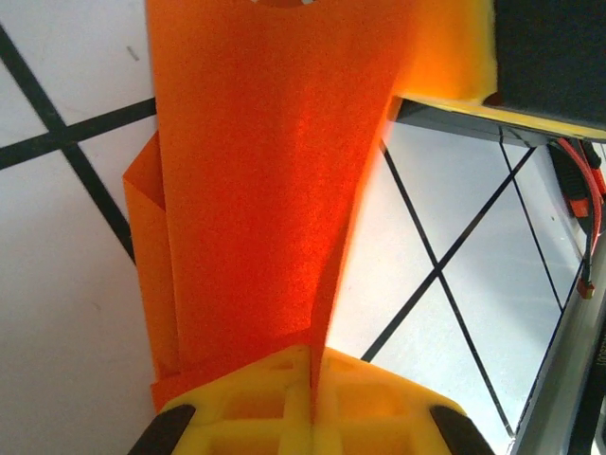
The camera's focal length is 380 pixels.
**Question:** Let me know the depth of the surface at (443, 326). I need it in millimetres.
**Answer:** approx. 160 mm

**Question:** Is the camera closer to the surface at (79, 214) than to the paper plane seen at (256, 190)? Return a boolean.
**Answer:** true

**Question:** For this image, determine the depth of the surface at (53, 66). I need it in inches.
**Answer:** approx. 3.2 in

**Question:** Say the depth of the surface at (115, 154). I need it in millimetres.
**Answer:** approx. 88 mm

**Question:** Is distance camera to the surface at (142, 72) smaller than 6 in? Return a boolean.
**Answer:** true

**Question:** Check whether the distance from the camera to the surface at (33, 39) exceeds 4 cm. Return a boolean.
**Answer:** true

